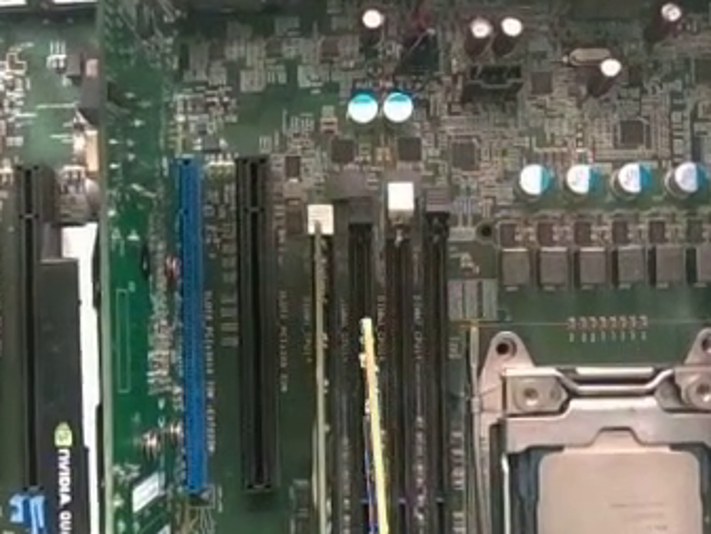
estimated depth of the silver processor socket at (617, 518): 219 mm
the surface at (410, 58) camera distance: 233 mm
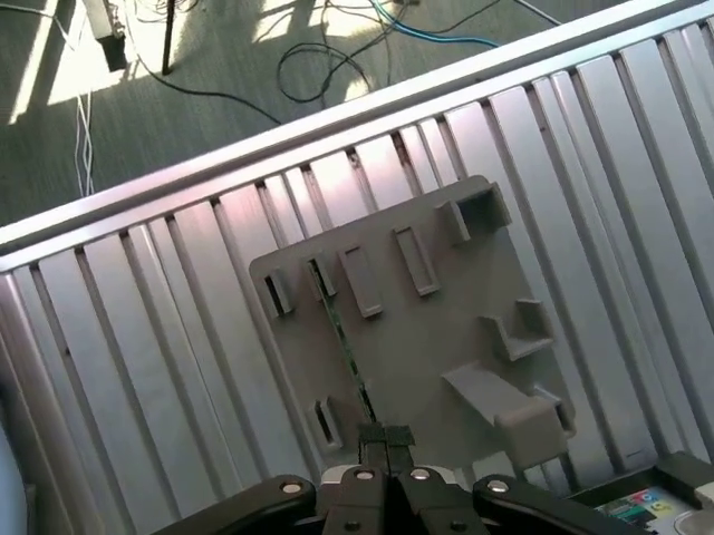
estimated depth of the surface at (580, 461): 363 mm
the grey fixture at (447, 322) camera distance: 356 mm
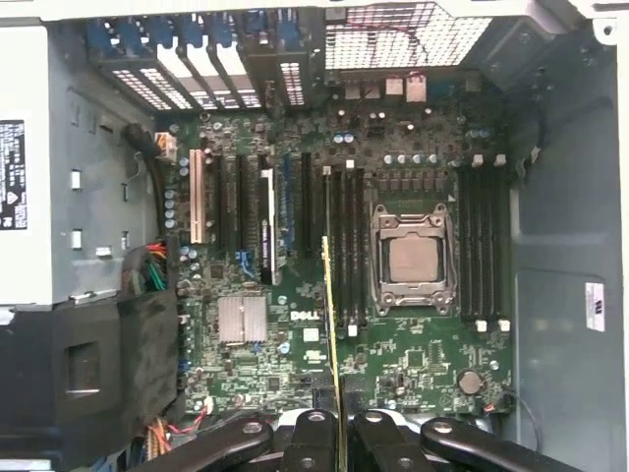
estimated depth of the processor socket at (413, 258): 355 mm
the surface at (28, 28) camera distance: 224 mm
